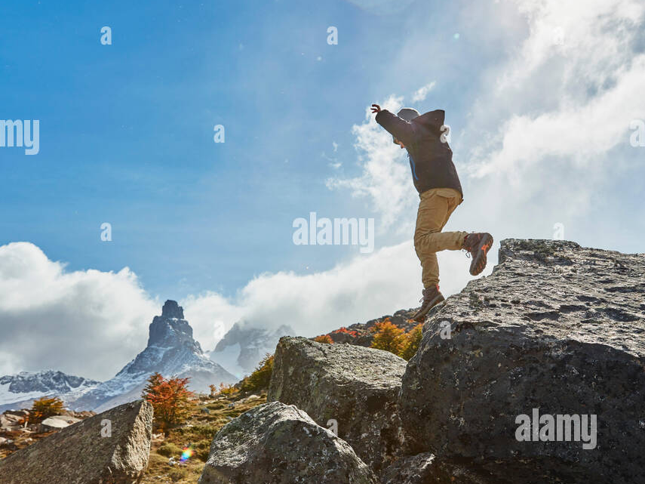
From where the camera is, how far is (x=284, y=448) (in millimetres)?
4592

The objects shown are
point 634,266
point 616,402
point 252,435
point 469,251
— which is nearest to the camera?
point 616,402

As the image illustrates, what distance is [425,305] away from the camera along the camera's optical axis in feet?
32.1

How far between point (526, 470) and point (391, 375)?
11.0 feet

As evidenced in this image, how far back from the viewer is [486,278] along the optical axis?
6316 millimetres

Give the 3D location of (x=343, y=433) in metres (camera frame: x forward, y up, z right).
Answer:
(6.73, -2.69, 0.30)

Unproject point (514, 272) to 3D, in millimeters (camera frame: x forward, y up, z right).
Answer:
(6467, -421, 2564)

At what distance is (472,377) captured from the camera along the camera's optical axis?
455cm

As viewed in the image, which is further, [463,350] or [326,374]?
[326,374]

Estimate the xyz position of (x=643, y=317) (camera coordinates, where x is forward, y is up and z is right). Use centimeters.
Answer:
(523, -83, 351)

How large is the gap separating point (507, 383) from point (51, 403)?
13.5m

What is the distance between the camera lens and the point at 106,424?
25.1 feet

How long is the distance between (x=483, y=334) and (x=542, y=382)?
2.22 ft

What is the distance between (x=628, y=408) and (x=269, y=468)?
3226 millimetres

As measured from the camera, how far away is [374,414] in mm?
6695

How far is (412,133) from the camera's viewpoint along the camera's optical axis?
32.8 feet

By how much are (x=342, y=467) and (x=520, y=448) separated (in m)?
1.59

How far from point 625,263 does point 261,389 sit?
13141 millimetres

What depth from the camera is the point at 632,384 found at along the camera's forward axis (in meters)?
4.10

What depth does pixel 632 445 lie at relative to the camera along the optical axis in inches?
155

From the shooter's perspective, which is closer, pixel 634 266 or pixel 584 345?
pixel 584 345

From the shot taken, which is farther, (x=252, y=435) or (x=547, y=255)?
(x=547, y=255)

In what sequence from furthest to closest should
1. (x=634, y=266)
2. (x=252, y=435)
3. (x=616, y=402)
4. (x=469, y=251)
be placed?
(x=469, y=251), (x=634, y=266), (x=252, y=435), (x=616, y=402)
